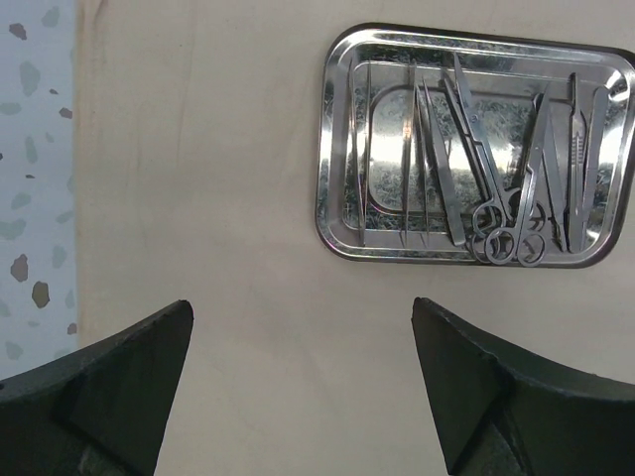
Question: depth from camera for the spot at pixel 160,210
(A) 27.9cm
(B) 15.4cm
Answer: (A)

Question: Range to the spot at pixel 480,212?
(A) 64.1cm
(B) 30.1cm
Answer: (B)

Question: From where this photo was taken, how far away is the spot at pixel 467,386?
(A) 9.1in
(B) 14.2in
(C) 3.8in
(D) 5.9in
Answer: (C)

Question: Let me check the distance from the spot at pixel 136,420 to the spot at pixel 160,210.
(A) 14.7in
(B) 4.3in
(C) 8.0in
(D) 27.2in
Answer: (C)

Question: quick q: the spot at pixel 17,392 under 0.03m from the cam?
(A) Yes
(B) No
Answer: (B)

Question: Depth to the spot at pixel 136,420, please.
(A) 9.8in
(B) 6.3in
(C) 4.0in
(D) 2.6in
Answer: (C)

